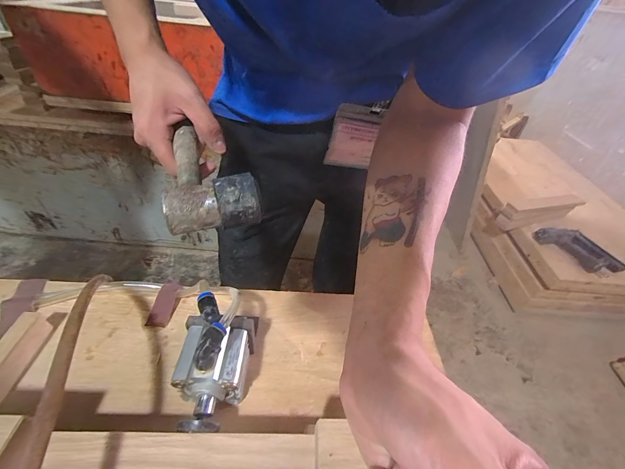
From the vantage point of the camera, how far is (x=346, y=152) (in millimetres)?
381

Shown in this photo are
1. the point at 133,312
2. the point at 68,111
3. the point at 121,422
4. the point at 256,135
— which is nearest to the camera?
the point at 121,422

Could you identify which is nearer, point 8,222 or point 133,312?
point 133,312

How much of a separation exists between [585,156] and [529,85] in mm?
2035

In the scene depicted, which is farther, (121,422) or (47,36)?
(47,36)

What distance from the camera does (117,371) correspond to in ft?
0.893

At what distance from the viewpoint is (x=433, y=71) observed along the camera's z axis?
248 mm

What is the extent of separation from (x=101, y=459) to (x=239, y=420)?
9.8cm

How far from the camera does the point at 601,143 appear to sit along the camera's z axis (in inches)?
64.47

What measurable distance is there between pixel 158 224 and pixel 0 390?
115.1 centimetres

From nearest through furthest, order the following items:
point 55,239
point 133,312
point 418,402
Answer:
point 418,402, point 133,312, point 55,239

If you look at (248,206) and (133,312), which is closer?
(248,206)

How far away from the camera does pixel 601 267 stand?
1064 millimetres

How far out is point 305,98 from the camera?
35.1 cm

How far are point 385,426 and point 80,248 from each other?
1.643m

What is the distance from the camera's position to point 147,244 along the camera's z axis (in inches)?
55.38

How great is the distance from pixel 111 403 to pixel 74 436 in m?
0.055

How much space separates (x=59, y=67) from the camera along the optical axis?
2.965 ft

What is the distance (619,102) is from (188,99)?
233.7 centimetres

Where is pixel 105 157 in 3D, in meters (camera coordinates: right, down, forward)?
(-0.785, -0.292, 1.082)

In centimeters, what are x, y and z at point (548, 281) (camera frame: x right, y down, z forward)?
(89.5, 17.7, 108.5)

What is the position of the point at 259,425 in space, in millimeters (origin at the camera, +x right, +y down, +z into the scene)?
(-47, 167, 250)

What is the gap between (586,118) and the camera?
67.57 inches
